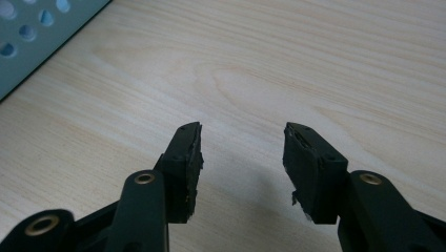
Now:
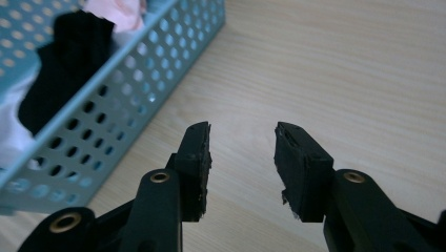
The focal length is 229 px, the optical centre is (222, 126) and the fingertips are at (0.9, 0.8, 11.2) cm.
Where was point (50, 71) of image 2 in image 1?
out of view
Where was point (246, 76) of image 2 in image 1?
[190, 8]
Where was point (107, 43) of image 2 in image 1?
out of view
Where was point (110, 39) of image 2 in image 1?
out of view
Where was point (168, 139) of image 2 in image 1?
[76, 81]
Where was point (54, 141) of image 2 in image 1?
out of view
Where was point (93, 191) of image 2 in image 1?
out of view
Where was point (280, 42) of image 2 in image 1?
out of view
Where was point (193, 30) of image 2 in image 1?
out of view
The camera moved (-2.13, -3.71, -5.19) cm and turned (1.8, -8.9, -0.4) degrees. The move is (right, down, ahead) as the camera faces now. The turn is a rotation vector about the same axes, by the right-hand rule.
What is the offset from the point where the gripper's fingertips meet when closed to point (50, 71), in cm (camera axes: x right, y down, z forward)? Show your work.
In image 1: out of view, so can't triangulate
Depth ~ 20.1 cm
Right of the camera ~ -15.3 cm
Down from the camera ~ -4.9 cm
Offset = (right, down, depth) - fingertips = (-15.3, -4.9, 20.1) - (0.9, 0.8, 11.2) = (-16.2, -5.7, 8.9) cm
Would closing now pinch that exact spot? no
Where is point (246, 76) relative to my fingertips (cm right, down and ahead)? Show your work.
In image 1: (190, 8)
Lens distortion: small
Corrected for the turn = (190, 8) rotated by (-1.8, 8.9, 0.4) degrees = (227, 18)
Parallax in y = 18 - 76 = -58 px
Pixels from centre = 18 - 126 = -108 px
Depth = (focal length * move down - pixels from centre * move ahead) / parallax = (229 * (-3.71) - (-108) * (-5.19)) / (-58) = (-849.59 - 560.52) / (-58) = -1410.11 / (-58) = 24.3 cm
Right of the camera = (x - centre x) * depth / focal length = (246 - 222) * 24.3 / 229 = 2.5 cm
Down from the camera = (y - centre y) * depth / focal length = (76 - 126) * 24.3 / 229 = -5.3 cm
Offset = (right, down, depth) - fingertips = (2.5, -5.3, 24.3) - (0.9, 0.8, 11.2) = (1.6, -6.1, 13.1) cm
Would closing now pinch that exact spot? no
